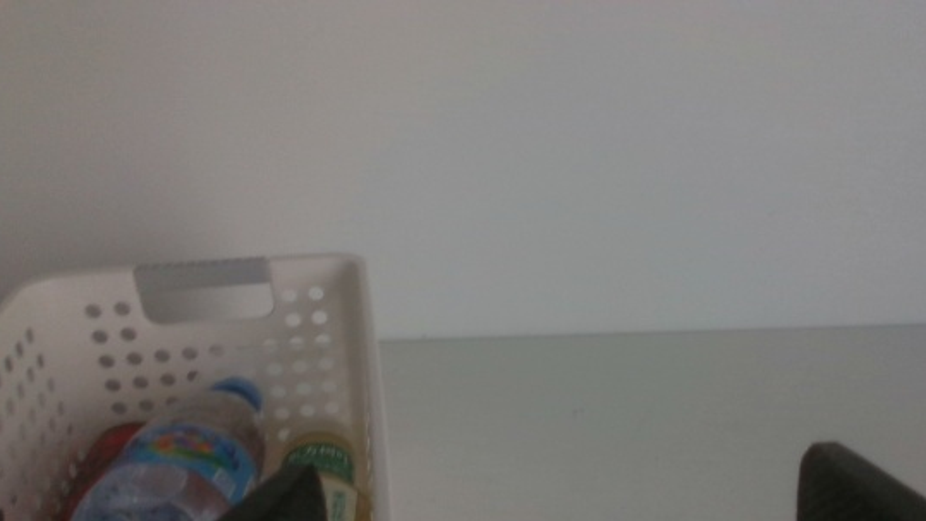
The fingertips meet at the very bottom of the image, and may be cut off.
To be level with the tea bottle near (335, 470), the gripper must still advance 28.7cm.
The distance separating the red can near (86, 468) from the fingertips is 42.4cm.
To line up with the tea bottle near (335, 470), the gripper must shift left.
